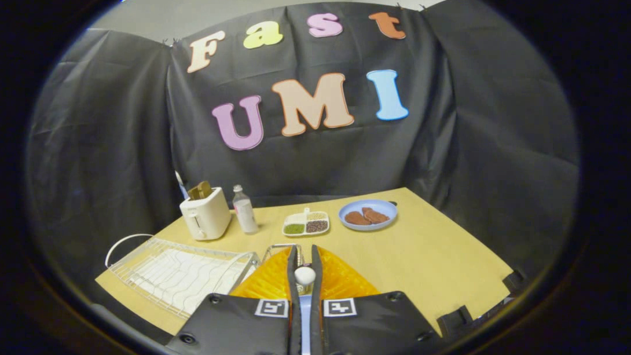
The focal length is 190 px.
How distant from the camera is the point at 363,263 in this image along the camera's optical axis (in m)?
0.43

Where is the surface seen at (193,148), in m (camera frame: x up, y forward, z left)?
(0.203, 0.990, 0.757)

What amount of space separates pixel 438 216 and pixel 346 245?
0.35 m

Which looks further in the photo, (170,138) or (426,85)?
(170,138)

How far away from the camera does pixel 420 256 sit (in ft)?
1.31

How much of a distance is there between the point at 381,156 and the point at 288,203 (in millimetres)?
573

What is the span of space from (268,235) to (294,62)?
3.197 ft

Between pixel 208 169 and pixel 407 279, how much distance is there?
1136 millimetres

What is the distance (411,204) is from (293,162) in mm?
619

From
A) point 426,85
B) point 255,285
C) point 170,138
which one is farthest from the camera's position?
point 170,138

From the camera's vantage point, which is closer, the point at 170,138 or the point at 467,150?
the point at 467,150

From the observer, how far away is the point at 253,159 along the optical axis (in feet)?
3.23

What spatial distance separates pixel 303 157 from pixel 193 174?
71.4 centimetres

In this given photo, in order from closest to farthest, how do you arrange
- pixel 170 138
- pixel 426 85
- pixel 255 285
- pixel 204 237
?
pixel 255 285 < pixel 204 237 < pixel 426 85 < pixel 170 138

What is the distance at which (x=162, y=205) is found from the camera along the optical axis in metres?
0.84

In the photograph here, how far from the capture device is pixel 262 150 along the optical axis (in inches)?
38.18

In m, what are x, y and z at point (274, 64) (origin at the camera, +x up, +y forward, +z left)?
(0.712, 0.852, 0.219)

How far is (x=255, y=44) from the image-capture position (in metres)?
0.81

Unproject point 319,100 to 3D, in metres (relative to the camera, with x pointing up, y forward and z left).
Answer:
(0.449, 0.896, -0.026)

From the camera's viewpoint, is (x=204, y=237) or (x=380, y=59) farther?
(x=380, y=59)

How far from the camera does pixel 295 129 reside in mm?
936

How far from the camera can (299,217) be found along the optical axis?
2.320 ft

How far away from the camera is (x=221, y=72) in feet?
2.82
